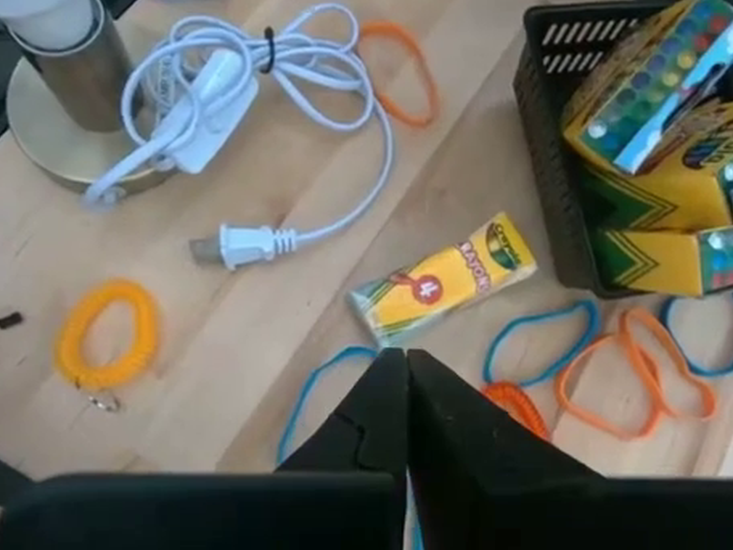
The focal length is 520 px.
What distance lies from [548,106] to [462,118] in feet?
0.211

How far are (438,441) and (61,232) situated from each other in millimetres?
261

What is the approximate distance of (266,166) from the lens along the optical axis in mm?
292

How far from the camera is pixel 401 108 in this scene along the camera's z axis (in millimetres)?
312

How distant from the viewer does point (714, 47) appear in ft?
0.651

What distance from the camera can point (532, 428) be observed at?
0.272m

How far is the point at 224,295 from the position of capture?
27.2 cm

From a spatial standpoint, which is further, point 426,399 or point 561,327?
point 561,327

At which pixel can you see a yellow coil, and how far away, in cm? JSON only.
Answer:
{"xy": [110, 335], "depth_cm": 25.8}

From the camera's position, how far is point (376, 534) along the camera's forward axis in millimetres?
34

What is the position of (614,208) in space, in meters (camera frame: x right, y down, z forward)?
(0.123, -0.033, 0.257)

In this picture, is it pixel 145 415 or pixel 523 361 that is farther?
pixel 523 361

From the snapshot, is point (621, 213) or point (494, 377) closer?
point (621, 213)

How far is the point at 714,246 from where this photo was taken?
0.669 ft

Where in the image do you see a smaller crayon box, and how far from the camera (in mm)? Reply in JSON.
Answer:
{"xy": [446, 285], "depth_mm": 266}

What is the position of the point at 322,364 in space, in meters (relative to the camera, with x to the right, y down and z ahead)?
(-0.023, 0.046, 0.270)

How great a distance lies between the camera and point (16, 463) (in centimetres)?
24.0

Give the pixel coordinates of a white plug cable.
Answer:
[238,243]

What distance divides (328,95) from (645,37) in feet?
0.538

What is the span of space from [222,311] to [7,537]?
24.2cm
